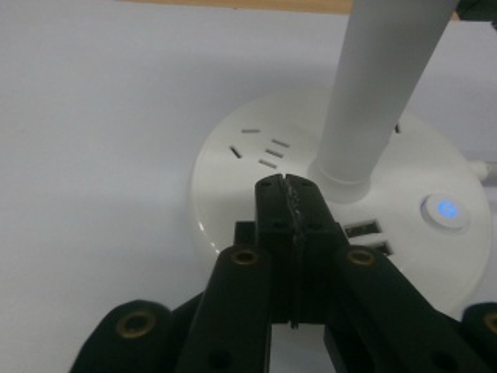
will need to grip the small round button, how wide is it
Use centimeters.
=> 1.8
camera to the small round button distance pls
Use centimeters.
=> 12.3
